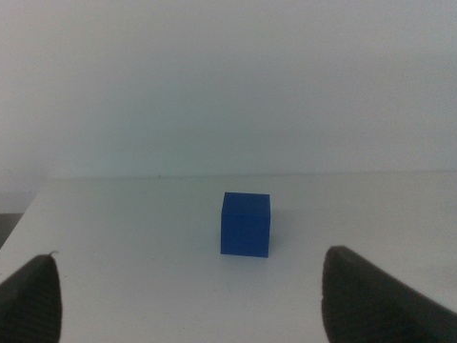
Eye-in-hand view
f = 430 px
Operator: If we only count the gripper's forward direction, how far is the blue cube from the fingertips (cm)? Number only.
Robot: 29.6
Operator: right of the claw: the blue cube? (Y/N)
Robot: Y.
